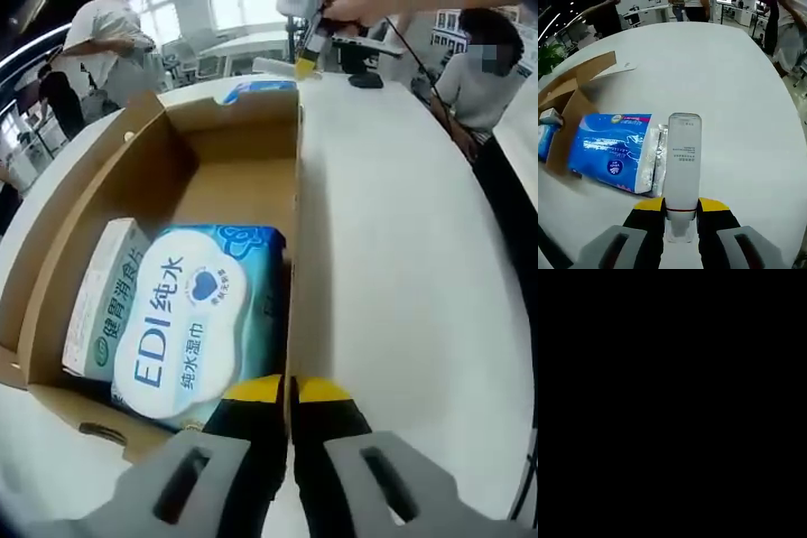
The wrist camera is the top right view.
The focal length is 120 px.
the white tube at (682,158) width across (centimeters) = 3
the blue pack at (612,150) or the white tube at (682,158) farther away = blue pack
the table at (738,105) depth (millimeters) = 215
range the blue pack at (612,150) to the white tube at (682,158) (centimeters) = 8
